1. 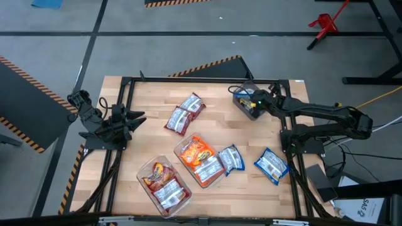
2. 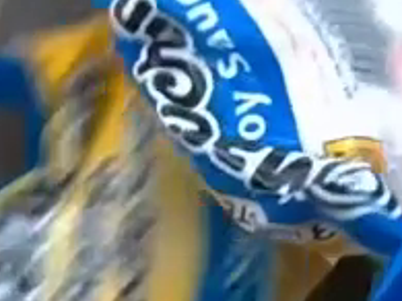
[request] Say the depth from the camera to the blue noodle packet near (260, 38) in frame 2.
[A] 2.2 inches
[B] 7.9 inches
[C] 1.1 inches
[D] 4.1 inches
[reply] D
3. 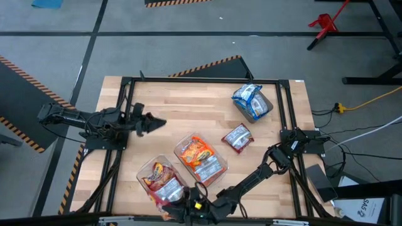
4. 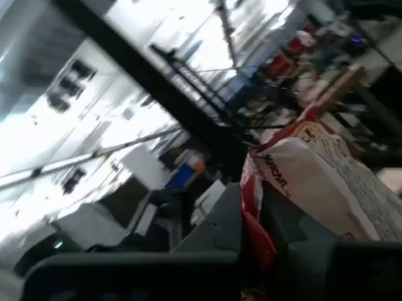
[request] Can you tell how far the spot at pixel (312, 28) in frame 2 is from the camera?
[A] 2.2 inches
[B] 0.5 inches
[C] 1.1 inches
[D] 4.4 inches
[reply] D
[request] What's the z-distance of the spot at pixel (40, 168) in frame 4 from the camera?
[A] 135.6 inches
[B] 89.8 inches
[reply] A
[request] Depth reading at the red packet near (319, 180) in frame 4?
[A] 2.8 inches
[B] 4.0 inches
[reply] B
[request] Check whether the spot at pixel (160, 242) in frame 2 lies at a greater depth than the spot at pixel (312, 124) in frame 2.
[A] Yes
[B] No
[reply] A
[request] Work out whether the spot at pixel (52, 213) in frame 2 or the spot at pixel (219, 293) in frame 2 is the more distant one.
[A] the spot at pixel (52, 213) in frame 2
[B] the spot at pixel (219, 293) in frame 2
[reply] A
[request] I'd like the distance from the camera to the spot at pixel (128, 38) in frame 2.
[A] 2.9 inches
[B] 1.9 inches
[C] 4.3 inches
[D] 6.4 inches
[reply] C
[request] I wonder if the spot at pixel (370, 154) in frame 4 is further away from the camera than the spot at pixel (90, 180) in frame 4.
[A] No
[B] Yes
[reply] A
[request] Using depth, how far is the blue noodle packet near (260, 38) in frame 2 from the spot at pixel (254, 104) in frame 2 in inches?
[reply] 0.4 inches
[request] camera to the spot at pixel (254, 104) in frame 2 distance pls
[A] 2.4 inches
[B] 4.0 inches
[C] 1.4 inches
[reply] B
